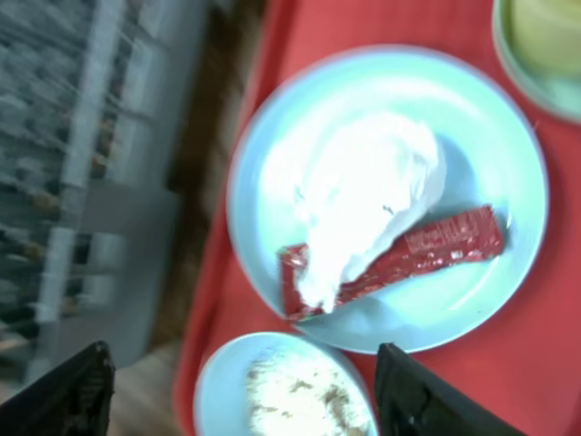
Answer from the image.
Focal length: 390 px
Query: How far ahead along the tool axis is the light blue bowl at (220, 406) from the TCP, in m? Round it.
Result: 0.14 meters
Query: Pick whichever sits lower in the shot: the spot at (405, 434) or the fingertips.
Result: the spot at (405, 434)
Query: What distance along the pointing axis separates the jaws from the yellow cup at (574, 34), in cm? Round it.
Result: 10 centimeters
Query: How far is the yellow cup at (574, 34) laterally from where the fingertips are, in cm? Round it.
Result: right by 13 centimeters
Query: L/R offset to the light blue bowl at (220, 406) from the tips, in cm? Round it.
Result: left by 2 centimeters
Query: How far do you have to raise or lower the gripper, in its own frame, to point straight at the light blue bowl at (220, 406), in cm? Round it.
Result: down by 18 centimeters
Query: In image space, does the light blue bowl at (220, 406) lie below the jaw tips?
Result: yes
